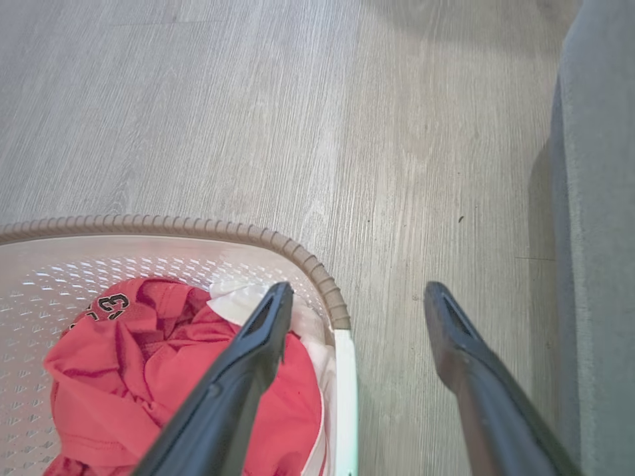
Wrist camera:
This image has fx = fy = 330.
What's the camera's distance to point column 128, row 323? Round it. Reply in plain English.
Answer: From the lens, point column 128, row 323 is about 27 centimetres away.
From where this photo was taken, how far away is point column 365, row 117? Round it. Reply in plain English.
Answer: The depth of point column 365, row 117 is 37 centimetres.
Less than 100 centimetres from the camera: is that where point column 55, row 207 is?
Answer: yes
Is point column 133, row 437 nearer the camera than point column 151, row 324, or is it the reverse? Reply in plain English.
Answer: Weighing point column 133, row 437 against point column 151, row 324 for camera distance, the nearer is point column 133, row 437.
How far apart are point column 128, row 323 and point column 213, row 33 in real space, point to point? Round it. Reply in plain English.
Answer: distance from point column 128, row 323 to point column 213, row 33 is roughly 39 centimetres
